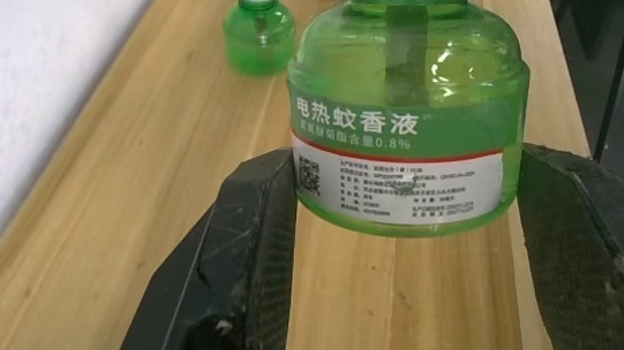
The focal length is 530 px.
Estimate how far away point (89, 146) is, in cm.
27.6
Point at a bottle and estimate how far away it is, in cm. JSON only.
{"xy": [410, 76], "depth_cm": 8.1}
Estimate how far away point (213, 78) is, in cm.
31.5
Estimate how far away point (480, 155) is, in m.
0.08
